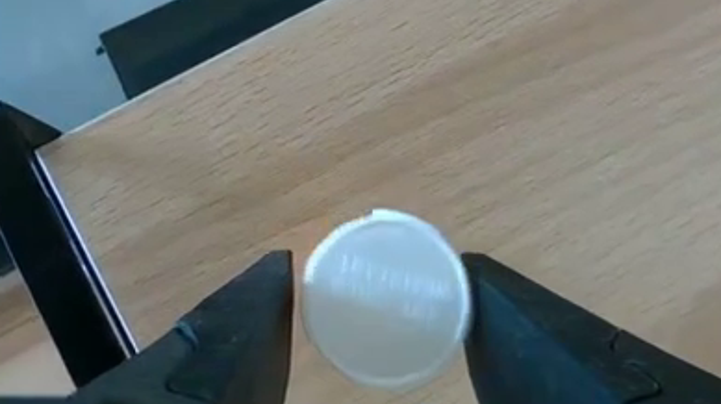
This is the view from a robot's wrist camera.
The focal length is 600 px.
Input: In this picture, how far from the camera is the round white cap located at 384,299?
Output: approximately 94 mm
Input: Sideways move to line up with the round white cap located at 384,299, please.
Output: left: 2 mm
